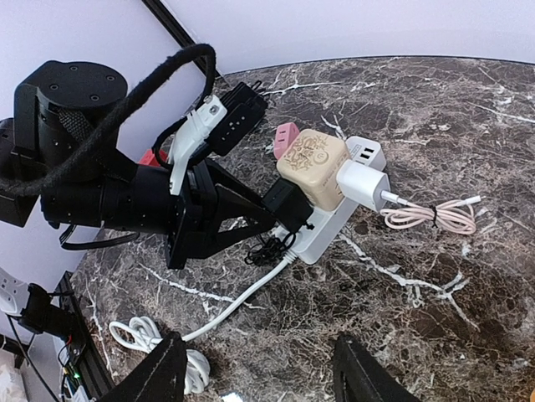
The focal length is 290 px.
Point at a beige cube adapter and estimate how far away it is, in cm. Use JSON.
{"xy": [311, 163], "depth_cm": 26.1}
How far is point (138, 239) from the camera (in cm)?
52.3
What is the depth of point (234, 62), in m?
0.745
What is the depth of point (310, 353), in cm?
24.9
